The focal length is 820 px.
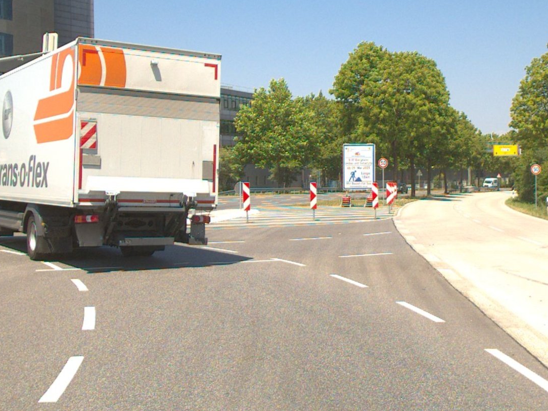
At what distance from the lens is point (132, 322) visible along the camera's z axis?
28.5 ft

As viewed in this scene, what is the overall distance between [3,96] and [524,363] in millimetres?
14307

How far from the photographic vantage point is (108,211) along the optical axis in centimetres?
1416

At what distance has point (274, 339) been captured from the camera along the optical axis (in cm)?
777

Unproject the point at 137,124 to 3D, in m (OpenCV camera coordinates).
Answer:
(-2.18, -1.24, 13.14)

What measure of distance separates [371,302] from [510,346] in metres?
2.94

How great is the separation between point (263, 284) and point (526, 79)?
5921 centimetres

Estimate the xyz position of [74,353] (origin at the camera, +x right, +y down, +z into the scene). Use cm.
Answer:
(-173, 122, 721)

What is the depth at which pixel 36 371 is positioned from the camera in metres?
6.62

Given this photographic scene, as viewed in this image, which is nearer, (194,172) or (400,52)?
(194,172)

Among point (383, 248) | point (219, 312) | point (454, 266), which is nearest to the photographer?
point (219, 312)

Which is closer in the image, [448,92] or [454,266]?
[454,266]

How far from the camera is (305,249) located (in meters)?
18.4

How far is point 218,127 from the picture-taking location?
13.9m

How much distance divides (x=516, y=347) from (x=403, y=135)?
213 feet

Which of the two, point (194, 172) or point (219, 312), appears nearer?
point (219, 312)

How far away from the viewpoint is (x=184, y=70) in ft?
44.5

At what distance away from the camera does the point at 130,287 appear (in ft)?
37.9

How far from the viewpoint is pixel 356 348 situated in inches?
291

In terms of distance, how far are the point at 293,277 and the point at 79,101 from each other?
14.0 ft

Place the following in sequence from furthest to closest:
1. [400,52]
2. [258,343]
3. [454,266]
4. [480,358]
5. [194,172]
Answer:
[400,52], [454,266], [194,172], [258,343], [480,358]

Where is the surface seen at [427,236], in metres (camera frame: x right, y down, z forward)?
(4.32, 0.82, 22.75)

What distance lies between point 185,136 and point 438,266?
512cm
